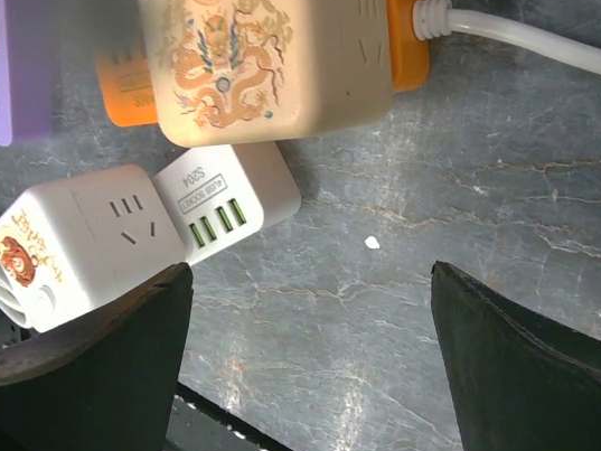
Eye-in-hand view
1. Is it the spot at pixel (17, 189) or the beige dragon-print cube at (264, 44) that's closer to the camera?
Closer: the beige dragon-print cube at (264, 44)
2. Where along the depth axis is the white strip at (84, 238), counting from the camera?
The depth is 20.1 centimetres.
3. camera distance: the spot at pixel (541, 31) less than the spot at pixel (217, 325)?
yes
